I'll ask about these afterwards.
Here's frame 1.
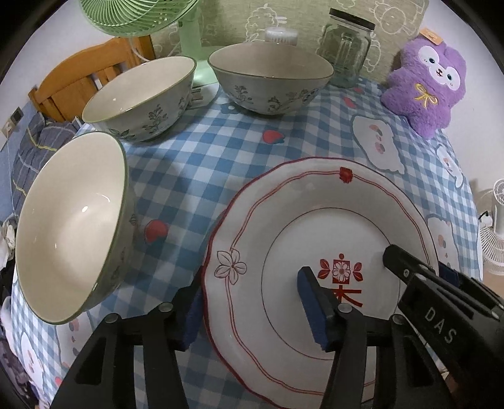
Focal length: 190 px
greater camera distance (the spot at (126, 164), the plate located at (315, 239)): the plate located at (315, 239)
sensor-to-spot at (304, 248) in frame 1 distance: 132 mm
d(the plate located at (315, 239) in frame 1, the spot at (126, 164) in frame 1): 129 mm
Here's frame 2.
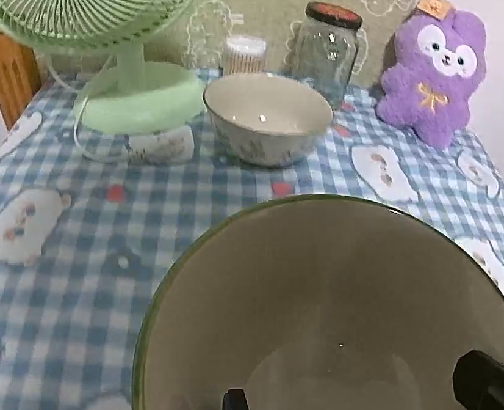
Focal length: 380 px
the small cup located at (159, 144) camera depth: 403 mm
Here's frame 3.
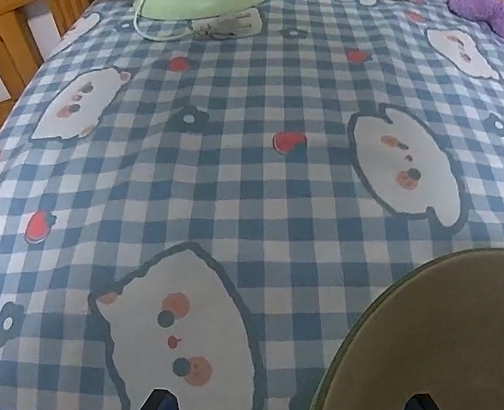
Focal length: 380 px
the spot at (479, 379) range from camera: 105 mm
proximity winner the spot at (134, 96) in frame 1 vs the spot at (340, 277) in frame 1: the spot at (340, 277) in frame 1
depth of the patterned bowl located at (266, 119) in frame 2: 405 mm
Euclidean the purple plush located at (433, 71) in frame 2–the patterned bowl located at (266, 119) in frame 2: 257 mm
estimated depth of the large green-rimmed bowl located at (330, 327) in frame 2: 136 mm
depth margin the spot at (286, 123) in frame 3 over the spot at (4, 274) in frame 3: 61 mm
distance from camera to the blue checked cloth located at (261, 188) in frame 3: 234 mm
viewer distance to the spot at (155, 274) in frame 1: 128 mm
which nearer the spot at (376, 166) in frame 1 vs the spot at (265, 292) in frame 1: the spot at (265, 292) in frame 1
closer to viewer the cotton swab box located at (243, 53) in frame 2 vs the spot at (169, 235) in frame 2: the spot at (169, 235) in frame 2
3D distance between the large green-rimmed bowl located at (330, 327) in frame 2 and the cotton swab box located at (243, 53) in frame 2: 408 mm
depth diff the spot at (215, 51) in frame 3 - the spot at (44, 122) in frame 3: 44 mm
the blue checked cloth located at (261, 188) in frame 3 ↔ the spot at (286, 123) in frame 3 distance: 63 mm
